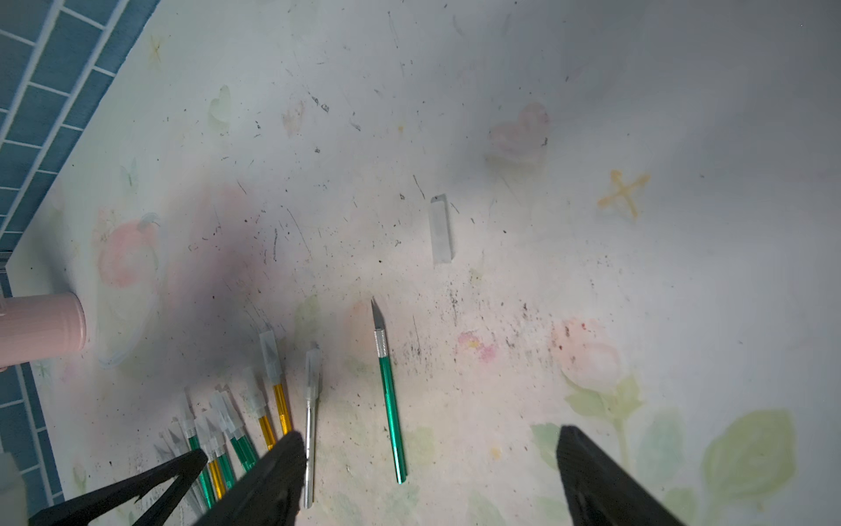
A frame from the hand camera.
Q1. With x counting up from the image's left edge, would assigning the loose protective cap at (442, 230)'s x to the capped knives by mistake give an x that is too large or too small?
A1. too large

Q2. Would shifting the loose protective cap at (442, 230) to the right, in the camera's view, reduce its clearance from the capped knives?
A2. no

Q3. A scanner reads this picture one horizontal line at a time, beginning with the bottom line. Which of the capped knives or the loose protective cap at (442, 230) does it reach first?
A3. the capped knives

